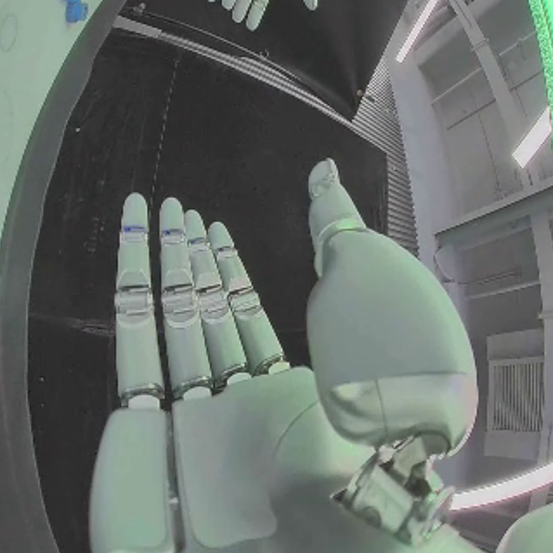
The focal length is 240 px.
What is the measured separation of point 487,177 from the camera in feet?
5.621

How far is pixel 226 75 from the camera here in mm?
802

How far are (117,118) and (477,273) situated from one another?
2853 mm

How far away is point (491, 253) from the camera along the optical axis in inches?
65.03

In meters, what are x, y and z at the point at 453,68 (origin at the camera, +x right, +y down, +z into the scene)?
(2.032, -1.850, 1.735)

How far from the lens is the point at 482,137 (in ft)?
5.545

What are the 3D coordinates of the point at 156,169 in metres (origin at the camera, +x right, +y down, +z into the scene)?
(-0.413, -0.279, 0.704)

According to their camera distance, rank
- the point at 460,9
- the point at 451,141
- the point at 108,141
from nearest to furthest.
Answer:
the point at 108,141
the point at 460,9
the point at 451,141

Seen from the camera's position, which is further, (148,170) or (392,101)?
(392,101)

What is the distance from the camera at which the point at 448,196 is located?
77.74 inches

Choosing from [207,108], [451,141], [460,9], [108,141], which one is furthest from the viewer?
[451,141]

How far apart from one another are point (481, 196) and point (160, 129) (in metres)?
2.816

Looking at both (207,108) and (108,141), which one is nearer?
(108,141)

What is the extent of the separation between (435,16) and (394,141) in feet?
6.038

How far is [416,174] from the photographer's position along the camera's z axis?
171.4 centimetres

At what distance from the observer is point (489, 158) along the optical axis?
1.661 m

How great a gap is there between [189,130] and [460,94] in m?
2.906

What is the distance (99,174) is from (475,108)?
10.452 ft

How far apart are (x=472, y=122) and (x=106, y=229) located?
3175mm

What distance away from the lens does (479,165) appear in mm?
1783

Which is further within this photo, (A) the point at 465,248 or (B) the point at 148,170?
(A) the point at 465,248

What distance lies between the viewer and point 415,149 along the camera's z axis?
1753 millimetres

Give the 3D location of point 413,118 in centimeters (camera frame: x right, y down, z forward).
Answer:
(134.8, -121.1, 182.1)
